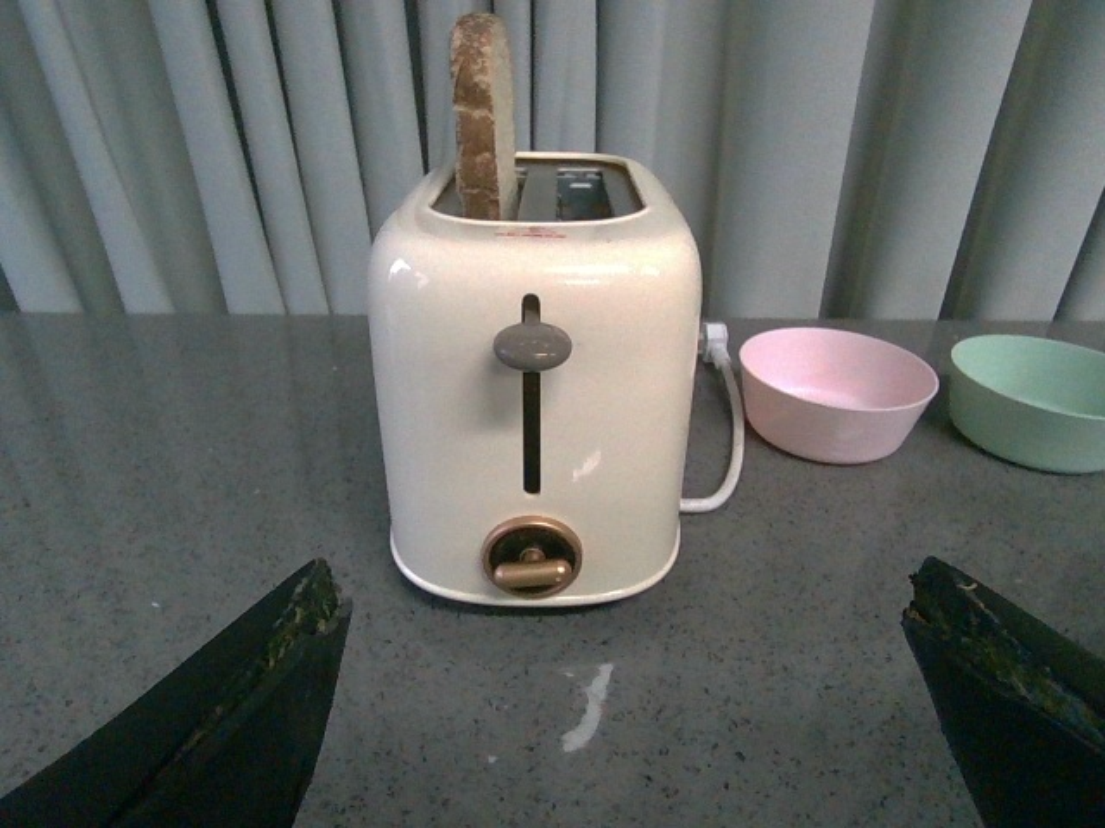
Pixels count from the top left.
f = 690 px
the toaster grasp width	118 millimetres
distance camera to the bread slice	272 millimetres
